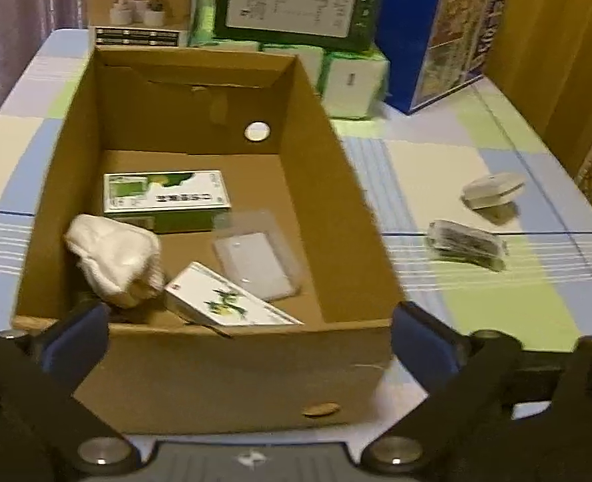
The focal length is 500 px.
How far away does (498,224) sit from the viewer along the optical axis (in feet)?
1.850

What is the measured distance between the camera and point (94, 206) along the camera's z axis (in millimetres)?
459

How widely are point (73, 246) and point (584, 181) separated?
1.142 meters

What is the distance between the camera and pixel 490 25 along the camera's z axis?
75.7 cm

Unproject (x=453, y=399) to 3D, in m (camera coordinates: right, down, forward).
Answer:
(0.026, 0.026, 0.077)

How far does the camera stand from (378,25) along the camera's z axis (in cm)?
66.2

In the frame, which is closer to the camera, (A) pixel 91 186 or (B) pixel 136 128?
(A) pixel 91 186

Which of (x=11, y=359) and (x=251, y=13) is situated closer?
(x=11, y=359)

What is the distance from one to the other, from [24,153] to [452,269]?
0.483 metres

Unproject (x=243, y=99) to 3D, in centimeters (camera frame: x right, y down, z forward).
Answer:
(-5.4, -14.9, 51.2)

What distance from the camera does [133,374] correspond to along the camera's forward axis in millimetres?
255

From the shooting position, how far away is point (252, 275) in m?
0.415

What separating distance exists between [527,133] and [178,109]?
56.4 cm

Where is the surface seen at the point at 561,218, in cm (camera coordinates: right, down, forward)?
(35.3, -2.2, 59.6)

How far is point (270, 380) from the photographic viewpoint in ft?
0.917

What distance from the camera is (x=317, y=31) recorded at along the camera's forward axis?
577 mm

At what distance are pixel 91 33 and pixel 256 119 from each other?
254mm

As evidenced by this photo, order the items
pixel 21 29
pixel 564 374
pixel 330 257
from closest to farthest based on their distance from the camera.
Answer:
1. pixel 564 374
2. pixel 330 257
3. pixel 21 29

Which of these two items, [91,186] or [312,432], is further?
[91,186]

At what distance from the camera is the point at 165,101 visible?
1.635 ft

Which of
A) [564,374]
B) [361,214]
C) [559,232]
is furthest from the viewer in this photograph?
[559,232]

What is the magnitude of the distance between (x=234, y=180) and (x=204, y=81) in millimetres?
110

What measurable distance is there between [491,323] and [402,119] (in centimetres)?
35.3
